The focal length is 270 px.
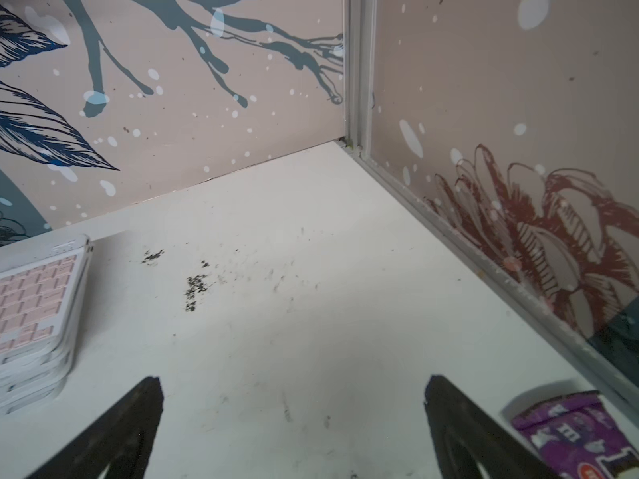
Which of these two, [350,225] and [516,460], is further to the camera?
[350,225]

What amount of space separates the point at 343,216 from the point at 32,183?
1.588 ft

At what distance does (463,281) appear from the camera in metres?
0.297

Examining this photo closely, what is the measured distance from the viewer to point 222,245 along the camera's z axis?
357mm

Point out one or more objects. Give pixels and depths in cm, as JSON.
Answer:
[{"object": "purple candy packet", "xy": [584, 435], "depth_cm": 19.3}]

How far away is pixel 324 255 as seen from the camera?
1.096 ft

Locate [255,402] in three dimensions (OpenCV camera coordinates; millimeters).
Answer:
(-55, 127, 223)

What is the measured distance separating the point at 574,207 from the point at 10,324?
0.531m

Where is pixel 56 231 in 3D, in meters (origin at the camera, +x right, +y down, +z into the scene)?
(-0.421, -0.012, 0.390)

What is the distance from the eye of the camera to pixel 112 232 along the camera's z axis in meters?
0.382

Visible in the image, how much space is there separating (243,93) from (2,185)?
1.290 feet

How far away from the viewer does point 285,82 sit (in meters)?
0.459

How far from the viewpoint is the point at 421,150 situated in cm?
41.7

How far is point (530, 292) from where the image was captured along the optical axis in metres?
0.330

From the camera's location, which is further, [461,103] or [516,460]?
[461,103]

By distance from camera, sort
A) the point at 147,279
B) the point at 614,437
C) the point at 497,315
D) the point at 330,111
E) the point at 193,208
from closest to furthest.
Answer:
the point at 614,437, the point at 497,315, the point at 147,279, the point at 193,208, the point at 330,111

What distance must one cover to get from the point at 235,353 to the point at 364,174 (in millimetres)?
318

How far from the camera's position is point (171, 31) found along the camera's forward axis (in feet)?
1.171
